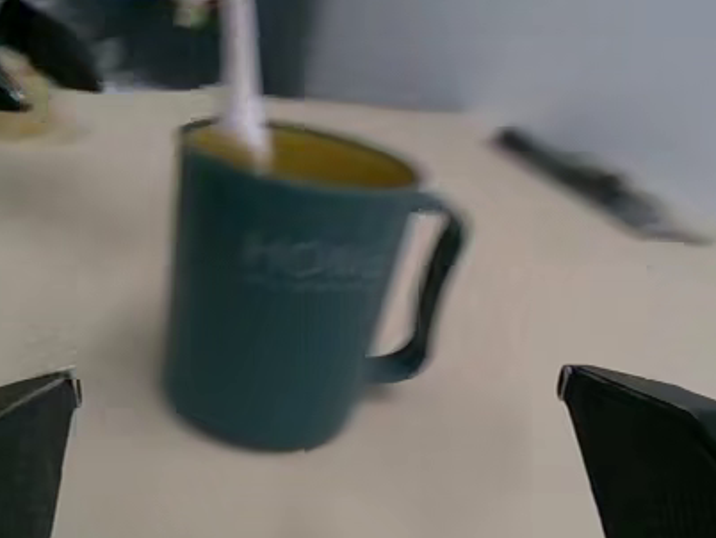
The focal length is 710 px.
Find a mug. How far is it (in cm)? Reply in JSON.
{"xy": [278, 293], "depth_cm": 20.1}
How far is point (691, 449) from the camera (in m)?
0.071
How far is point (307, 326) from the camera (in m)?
0.207
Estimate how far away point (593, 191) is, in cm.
65.1
